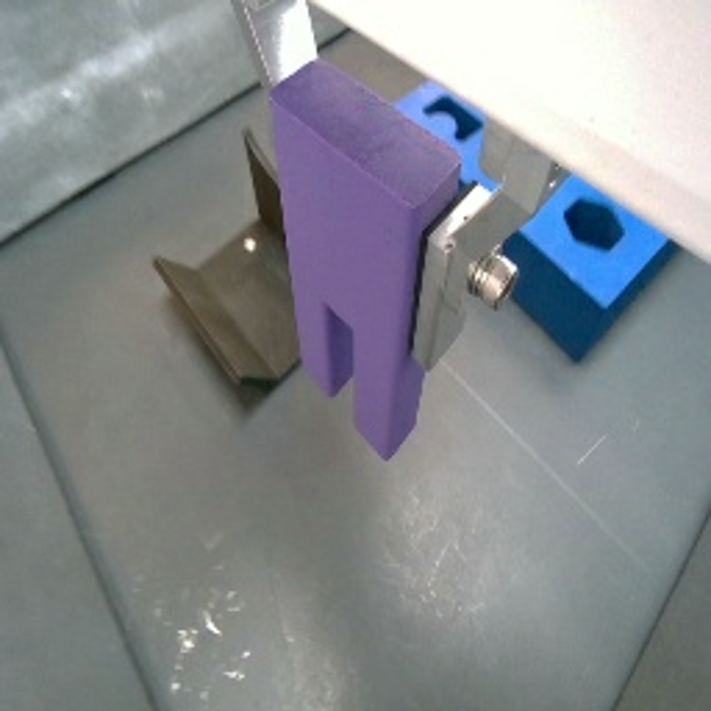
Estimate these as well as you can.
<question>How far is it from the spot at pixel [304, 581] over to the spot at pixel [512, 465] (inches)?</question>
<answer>Taking depth into account, the spot at pixel [304, 581] and the spot at pixel [512, 465] are 5.9 in apart.</answer>
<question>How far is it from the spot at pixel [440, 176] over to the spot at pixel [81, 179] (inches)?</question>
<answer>Taking depth into account, the spot at pixel [440, 176] and the spot at pixel [81, 179] are 17.6 in apart.</answer>
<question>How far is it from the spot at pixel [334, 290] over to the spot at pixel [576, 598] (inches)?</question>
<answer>Taking depth into account, the spot at pixel [334, 290] and the spot at pixel [576, 598] are 8.6 in apart.</answer>
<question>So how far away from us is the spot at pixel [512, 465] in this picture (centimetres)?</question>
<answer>The range from the camera to the spot at pixel [512, 465] is 29.3 cm.</answer>
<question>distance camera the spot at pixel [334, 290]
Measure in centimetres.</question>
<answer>The z-distance from the camera to the spot at pixel [334, 290] is 14.3 cm.</answer>
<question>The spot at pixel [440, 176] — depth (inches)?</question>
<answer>The spot at pixel [440, 176] appears at a camera distance of 4.1 in.</answer>
